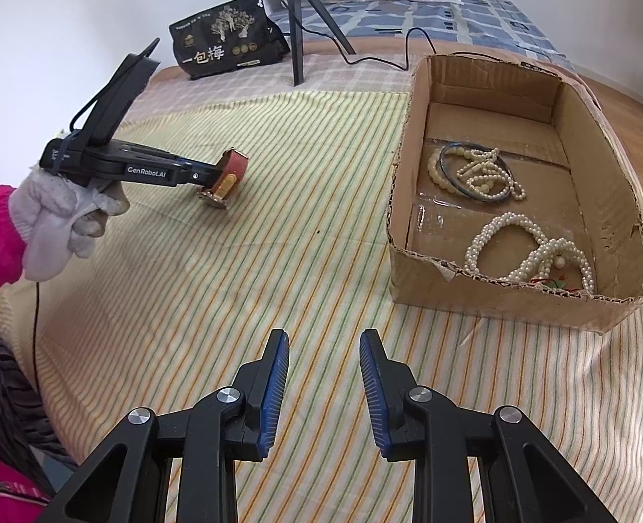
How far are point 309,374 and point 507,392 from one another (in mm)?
123

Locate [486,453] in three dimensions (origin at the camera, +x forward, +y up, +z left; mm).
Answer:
(60, -52, -44)

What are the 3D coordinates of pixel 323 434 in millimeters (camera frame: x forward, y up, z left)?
(155, -100, -1)

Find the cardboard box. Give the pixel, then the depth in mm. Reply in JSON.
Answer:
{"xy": [516, 297], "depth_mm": 124}

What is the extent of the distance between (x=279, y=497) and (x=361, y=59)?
20.95 inches

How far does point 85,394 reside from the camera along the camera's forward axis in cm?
19.3

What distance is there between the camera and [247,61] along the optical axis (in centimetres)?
46.6

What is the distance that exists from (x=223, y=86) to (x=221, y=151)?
0.225 meters

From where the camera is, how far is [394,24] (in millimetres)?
563

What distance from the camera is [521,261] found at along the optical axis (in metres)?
0.174

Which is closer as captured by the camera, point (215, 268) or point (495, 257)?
point (495, 257)

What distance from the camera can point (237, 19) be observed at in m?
0.403

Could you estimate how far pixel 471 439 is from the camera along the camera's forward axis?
0.061 m

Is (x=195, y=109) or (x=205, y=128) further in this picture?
(x=195, y=109)

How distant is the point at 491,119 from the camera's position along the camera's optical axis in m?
0.258

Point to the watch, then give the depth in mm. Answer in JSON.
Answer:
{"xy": [228, 180], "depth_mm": 259}

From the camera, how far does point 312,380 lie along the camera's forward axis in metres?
0.174

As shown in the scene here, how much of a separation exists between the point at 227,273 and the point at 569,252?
0.257 metres

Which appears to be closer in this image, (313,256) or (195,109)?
(313,256)
